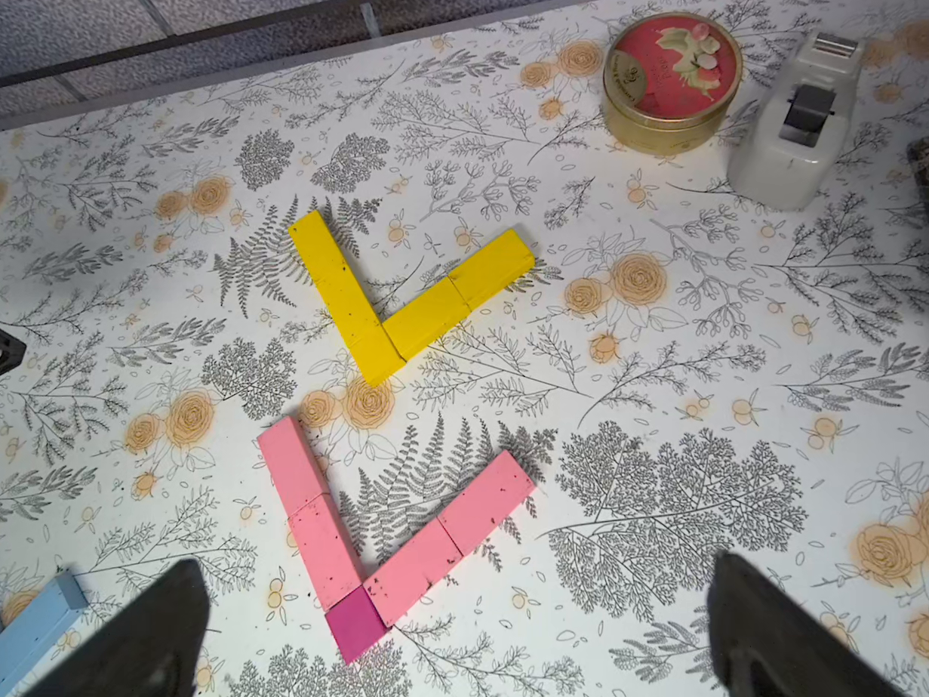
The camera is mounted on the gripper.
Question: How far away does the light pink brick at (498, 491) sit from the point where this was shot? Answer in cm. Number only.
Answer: 32.9

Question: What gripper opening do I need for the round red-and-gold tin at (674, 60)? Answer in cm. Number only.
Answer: 9.6

